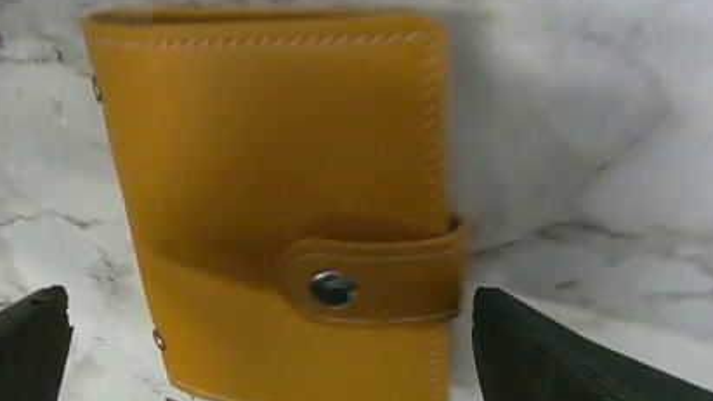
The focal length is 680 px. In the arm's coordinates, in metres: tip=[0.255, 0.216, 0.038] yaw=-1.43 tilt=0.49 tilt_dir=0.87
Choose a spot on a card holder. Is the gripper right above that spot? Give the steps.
Card holder: pixel (278, 134)
Going straight down, the gripper lands at: (276, 295)
Gap right in the image: about 0.001 m
Gap up in the image: about 0.037 m
Image right, in the arm's axes = (cos(yaw), sin(yaw)) = (cos(-1.43), sin(-1.43)) = (0.140, -0.990)
Image up, in the arm's axes = (-sin(yaw), cos(yaw)) = (0.990, 0.140)
Move = gap right * image right + gap up * image up = 0.001 * (0.140, -0.990) + 0.037 * (0.990, 0.140) = (0.037, 0.004) m
New position = tip + move = (0.255, 0.216) + (0.037, 0.004) = (0.292, 0.220) m
Distance to move = sqrt(0.037^2 + 0.004^2) = 0.037 m
Lined up (within 0.02 m)? 0.037 >= 0.02, so no
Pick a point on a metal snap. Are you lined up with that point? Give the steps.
Metal snap: pixel (332, 289)
Going straight down, the gripper lands at: (276, 295)
Gap right in the image: about 0.014 m
Gap up in the image: about 0.006 m
Image right, in the arm's axes = (cos(yaw), sin(yaw)) = (cos(-1.43), sin(-1.43)) = (0.140, -0.990)
Image up, in the arm's axes = (-sin(yaw), cos(yaw)) = (0.990, 0.140)
Move = gap right * image right + gap up * image up = 0.014 * (0.140, -0.990) + 0.006 * (0.990, 0.140) = (0.008, -0.013) m
New position = tip + move = (0.255, 0.216) + (0.008, -0.013) = (0.263, 0.203) m
Distance to move = sqrt(0.008^2 + (-0.013)^2) = 0.015 m
Lined up (within 0.02 m)? 0.015 < 0.02, so yes
